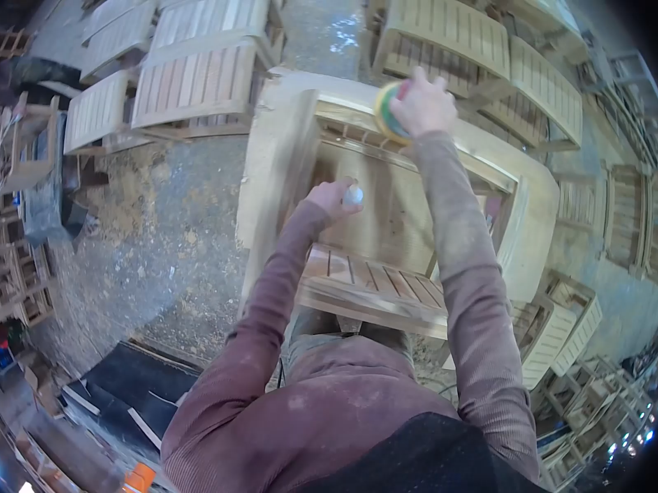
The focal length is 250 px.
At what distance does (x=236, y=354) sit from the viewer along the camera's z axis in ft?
0.93

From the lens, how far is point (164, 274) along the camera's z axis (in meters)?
1.27

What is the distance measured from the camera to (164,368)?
1.25 metres

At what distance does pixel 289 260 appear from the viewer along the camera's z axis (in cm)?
36.1

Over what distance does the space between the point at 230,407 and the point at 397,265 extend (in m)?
0.63

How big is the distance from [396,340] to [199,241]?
1.11 metres

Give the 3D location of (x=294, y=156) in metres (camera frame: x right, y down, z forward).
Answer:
(-0.057, -0.151, 0.403)

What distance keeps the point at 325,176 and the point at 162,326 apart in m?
1.48

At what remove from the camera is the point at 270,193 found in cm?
41.1

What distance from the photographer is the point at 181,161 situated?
1.13m

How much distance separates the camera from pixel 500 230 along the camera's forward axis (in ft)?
1.42

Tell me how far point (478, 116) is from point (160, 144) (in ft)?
5.59

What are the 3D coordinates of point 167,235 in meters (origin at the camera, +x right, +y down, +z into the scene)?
(-0.906, -0.064, 1.215)

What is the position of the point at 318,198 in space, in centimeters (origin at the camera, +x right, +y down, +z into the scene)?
(-1.6, -7.3, 38.2)

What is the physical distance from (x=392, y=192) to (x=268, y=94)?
46.5 cm

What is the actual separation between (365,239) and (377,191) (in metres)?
0.14

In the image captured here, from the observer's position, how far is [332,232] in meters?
0.74

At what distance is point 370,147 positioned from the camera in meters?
0.65
